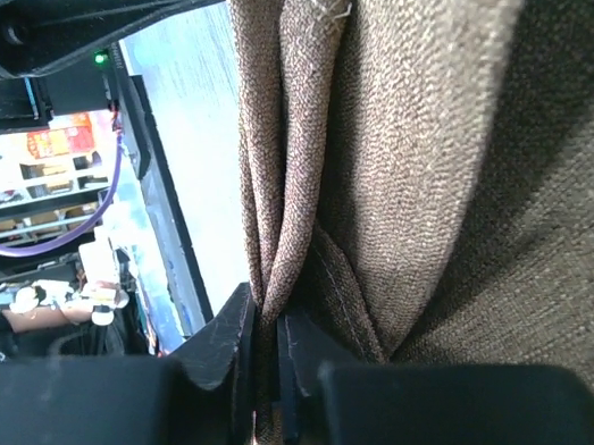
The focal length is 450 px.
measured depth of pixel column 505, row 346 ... 8.4 centimetres.
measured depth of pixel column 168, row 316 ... 55.6 centimetres.
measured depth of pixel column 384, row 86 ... 8.8 centimetres.
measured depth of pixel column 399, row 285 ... 10.3 centimetres.
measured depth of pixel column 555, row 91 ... 6.6 centimetres.
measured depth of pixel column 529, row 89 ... 6.9 centimetres.
